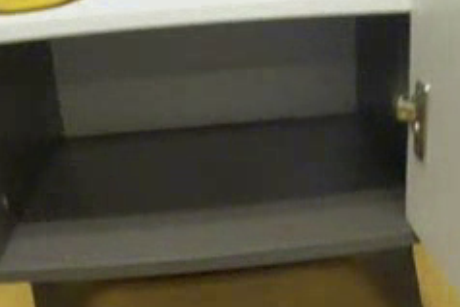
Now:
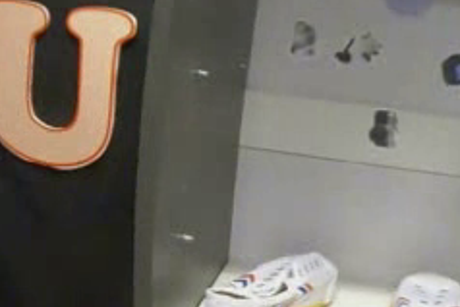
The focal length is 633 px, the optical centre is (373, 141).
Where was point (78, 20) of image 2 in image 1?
out of view
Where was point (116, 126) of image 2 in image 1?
out of view
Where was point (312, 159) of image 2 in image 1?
out of view
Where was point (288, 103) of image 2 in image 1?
out of view
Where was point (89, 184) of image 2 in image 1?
out of view
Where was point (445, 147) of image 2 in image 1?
out of view
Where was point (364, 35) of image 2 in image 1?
out of view
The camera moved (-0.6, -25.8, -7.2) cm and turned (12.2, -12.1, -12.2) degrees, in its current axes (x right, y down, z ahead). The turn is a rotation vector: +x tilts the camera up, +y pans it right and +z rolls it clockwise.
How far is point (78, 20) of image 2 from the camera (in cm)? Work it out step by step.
Match in image 1: out of view, so can't triangulate
Depth ≈ 82.7 cm
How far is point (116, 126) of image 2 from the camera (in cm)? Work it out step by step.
Match in image 1: out of view, so can't triangulate
Depth ≈ 86.2 cm
